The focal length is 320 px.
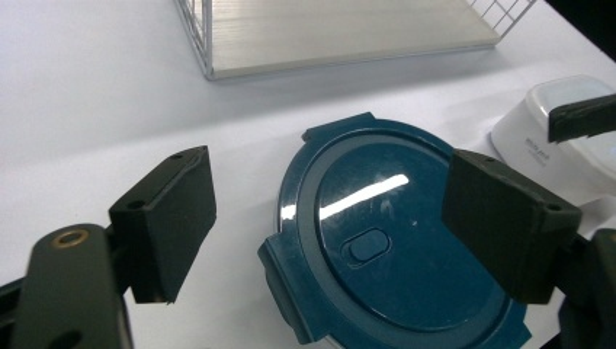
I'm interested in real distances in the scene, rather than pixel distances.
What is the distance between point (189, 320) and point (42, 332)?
6.02 inches

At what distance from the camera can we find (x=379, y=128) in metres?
0.204

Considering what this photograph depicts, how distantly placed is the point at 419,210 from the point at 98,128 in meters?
0.229

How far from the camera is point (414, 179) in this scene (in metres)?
0.190

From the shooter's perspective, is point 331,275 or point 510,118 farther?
point 510,118

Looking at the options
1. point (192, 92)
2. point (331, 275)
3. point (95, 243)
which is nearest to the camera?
point (95, 243)

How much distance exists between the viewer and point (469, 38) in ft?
1.335

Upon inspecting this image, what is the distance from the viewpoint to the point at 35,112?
8.76 inches

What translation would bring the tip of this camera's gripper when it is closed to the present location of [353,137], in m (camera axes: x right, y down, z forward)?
(0.024, -0.019, 0.089)

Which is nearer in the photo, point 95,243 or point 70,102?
point 95,243

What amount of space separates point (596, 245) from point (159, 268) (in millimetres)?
97

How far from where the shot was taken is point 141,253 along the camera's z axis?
71mm

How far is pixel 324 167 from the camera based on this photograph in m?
0.179

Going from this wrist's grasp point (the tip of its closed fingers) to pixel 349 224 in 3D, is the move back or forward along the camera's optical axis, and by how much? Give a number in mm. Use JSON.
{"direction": "forward", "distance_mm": 55}

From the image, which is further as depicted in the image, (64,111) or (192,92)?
(192,92)

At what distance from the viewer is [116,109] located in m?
0.241

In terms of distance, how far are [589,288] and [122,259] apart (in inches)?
4.00

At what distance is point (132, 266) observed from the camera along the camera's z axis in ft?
0.237

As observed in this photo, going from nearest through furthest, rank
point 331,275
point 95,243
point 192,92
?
point 95,243
point 331,275
point 192,92

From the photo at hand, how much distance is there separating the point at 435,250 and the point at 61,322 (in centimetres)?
16.1

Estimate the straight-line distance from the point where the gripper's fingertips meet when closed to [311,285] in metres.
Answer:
0.065

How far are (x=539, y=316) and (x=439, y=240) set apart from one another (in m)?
0.148

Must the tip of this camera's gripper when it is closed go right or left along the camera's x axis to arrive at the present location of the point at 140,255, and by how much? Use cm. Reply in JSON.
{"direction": "left", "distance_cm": 4.3}

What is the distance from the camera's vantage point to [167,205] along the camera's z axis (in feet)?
0.251

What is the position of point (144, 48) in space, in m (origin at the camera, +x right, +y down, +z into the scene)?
(-0.146, -0.112, 0.280)

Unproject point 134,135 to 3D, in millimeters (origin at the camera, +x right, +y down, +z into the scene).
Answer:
(-129, -29, 234)

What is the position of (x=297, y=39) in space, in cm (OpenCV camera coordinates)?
(-1.1, -13.5, 31.6)
